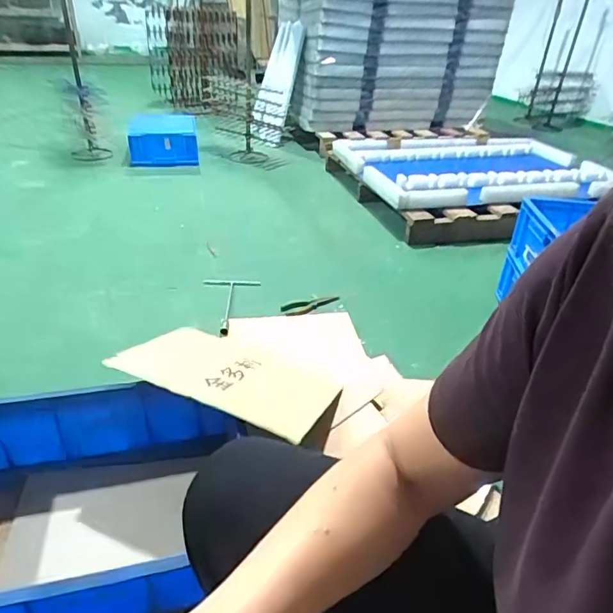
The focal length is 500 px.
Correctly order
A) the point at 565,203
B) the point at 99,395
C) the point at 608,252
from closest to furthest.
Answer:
the point at 608,252 < the point at 99,395 < the point at 565,203

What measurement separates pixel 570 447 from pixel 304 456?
0.988ft

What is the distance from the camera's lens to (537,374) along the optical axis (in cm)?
25.4

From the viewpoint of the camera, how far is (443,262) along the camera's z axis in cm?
181.0

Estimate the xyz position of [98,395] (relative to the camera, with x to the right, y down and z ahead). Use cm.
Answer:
(-38.3, 16.3, 91.5)

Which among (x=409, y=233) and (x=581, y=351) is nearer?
(x=581, y=351)

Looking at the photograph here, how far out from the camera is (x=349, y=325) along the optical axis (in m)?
1.55

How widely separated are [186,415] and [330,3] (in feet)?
6.96

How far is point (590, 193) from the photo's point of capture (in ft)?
7.42

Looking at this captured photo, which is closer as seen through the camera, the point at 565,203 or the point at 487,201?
the point at 565,203

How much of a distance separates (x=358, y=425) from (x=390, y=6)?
232.3 centimetres

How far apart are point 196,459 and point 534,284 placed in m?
0.90

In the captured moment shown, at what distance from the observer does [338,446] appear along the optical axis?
0.96 meters

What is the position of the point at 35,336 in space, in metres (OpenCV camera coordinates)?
(-0.788, 0.086, 1.446)

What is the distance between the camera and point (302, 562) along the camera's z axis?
1.095 feet

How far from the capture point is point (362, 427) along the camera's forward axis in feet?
3.19

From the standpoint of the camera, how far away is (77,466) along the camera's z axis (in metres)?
0.97

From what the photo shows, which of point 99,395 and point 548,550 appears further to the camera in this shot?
point 99,395

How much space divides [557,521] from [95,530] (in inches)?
34.02

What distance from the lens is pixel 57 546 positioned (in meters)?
0.86

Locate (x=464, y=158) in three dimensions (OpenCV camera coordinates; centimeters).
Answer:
(85.9, -80.4, 269.9)

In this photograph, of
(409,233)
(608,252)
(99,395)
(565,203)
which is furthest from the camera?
(409,233)

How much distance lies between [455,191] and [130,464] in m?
1.75
